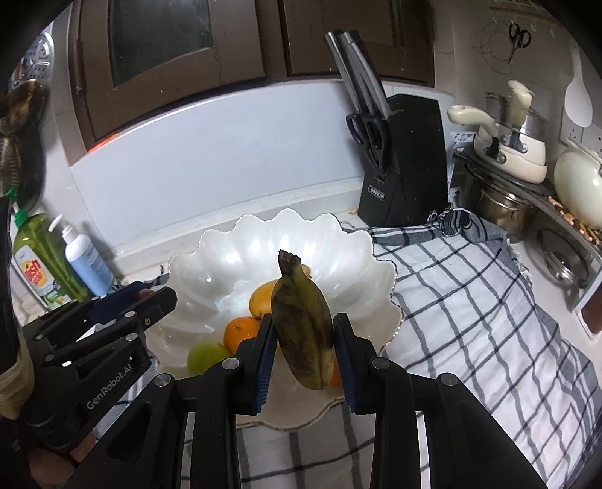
Checking: how far is the orange at (x=240, y=331) from the spot at (x=412, y=245) (cm)? Return JSON. -> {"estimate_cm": 29.4}
Which object lies further away from the lens, the overripe banana at (x=303, y=327) or the orange at (x=240, y=331)? Return JSON. -> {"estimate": "orange"}
the camera and the spot at (x=330, y=278) less than 13 centimeters apart? Return JSON. -> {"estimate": false}
What is the distance between the camera and the spot at (x=412, y=245) (cm)? Return JSON. -> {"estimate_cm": 35.6}
The spot at (x=452, y=313) from the overripe banana at (x=303, y=327), distance (cm)? Return JSON. -> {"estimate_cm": 25.3}
Quick one: depth of the spot at (x=218, y=246) (cm)? Return JSON. -> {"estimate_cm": 31.9}
Quick one: depth of the spot at (x=380, y=100) (cm)? Return JSON. -> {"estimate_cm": 22.5}
